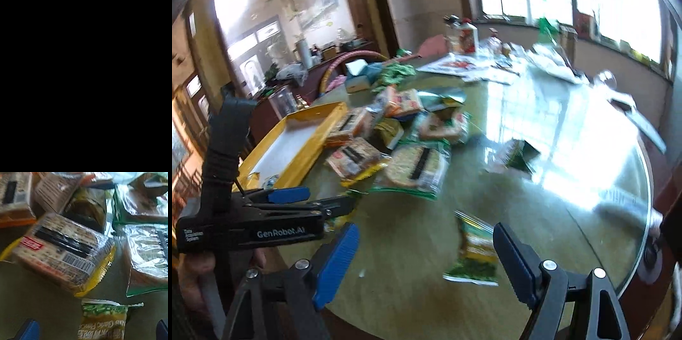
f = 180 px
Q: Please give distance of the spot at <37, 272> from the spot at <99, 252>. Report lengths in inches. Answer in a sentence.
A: The Euclidean distance from the spot at <37, 272> to the spot at <99, 252> measures 2.3 inches.
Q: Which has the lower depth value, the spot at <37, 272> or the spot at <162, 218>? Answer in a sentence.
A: Between the spot at <37, 272> and the spot at <162, 218>, the lens is nearest to the spot at <37, 272>.
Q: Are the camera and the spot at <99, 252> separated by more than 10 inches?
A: no
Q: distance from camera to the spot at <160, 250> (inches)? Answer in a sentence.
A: Seen from the camera, the spot at <160, 250> lies at a depth of 7.0 inches.
